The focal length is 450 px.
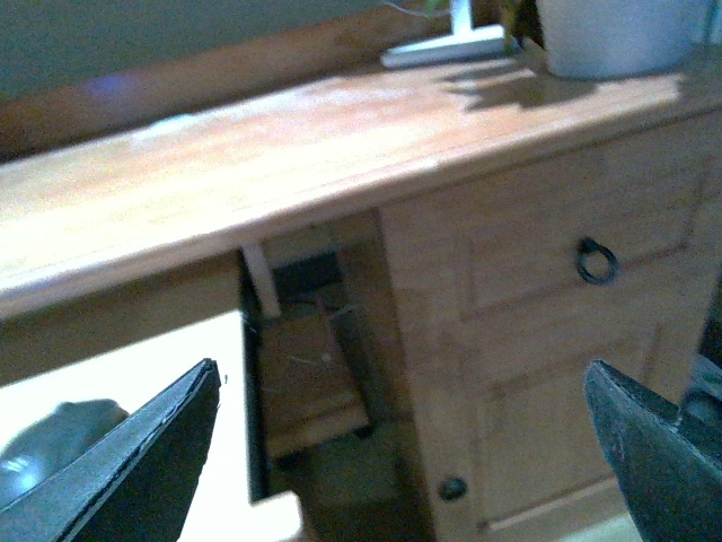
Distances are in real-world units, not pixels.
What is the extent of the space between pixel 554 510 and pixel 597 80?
23.26 inches

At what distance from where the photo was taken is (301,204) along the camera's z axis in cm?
36.1

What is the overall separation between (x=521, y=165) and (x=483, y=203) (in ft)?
0.149

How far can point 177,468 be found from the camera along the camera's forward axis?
0.270ft

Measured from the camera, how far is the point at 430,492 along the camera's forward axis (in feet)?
1.923

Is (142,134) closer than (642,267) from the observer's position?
No

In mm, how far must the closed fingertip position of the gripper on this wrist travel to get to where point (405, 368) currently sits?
375

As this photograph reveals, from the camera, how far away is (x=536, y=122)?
0.397m

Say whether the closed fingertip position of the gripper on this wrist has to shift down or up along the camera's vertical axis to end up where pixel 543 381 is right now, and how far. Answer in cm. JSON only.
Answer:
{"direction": "down", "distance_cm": 9.7}

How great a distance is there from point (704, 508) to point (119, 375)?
34.7 centimetres

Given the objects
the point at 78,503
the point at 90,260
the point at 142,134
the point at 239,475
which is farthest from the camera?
the point at 142,134

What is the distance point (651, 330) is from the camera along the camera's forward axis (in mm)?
505

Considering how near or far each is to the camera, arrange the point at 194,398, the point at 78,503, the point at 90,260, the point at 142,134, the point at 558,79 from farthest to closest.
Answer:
the point at 142,134 > the point at 558,79 > the point at 90,260 > the point at 194,398 > the point at 78,503

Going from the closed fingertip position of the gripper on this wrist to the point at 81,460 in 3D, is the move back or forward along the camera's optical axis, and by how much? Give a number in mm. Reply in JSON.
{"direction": "back", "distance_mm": 31}

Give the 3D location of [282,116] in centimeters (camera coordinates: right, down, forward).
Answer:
(-10.1, -20.5, 57.7)

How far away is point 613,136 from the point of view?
37.6 cm

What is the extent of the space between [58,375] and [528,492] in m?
0.596

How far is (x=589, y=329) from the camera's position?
480 mm

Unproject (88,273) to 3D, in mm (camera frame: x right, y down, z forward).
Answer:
(-207, -2, 338)

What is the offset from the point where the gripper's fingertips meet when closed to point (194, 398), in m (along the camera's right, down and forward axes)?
(-0.040, 0.001, -0.013)

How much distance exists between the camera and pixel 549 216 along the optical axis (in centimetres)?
38.6

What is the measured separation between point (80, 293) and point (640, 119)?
481mm

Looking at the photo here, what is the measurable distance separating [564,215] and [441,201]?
0.391ft

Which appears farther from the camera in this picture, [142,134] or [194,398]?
[142,134]

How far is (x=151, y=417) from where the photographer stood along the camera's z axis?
0.079m

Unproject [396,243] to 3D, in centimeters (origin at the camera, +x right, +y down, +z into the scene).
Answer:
(2.9, -2.7, 37.1)

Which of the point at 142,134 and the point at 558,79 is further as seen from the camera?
the point at 142,134
